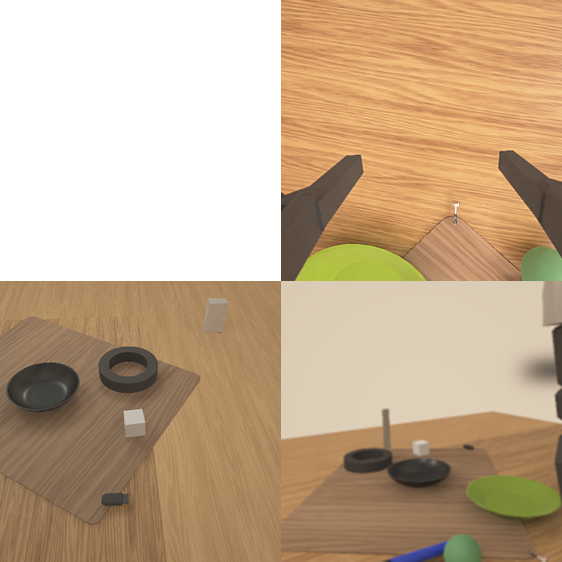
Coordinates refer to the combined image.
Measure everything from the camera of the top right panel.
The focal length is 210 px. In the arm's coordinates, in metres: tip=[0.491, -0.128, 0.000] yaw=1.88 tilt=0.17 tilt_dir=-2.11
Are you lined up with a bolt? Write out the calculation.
Bolt: pixel (455, 204)
Spot straight below the gripper: (438, 144)
Error right in the image ~ 0.016 m
Error up in the image ~ -0.052 m
Image right, in the arm's axes = (cos(yaw), sin(yaw)) = (cos(1.88), sin(1.88)) = (-0.304, 0.953)
Image up, in the arm's axes = (-sin(yaw), cos(yaw)) = (-0.953, -0.304)
Move = error right * image right + error up * image up = 0.016 * (-0.304, 0.953) + (-0.052) * (-0.953, -0.304) = (0.045, 0.031) m
Goal = tip + move = (0.491, -0.128) + (0.045, 0.031) = (0.536, -0.097) m
Length of the move = sqrt(0.045**2 + 0.031**2) = 0.055 m
Lined up (within 0.02 m)? 0.055 >= 0.02, so no
